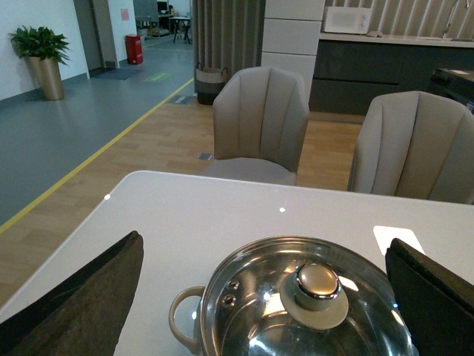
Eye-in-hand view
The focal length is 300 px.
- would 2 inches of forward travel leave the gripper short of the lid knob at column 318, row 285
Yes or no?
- Yes.
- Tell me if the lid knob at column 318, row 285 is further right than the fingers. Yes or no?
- Yes.
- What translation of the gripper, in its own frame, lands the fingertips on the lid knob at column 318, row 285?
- 2.8 inches right / 6.3 inches down / 4.7 inches forward.
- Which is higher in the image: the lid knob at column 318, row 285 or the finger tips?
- The finger tips.
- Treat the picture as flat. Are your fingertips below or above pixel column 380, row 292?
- Above.
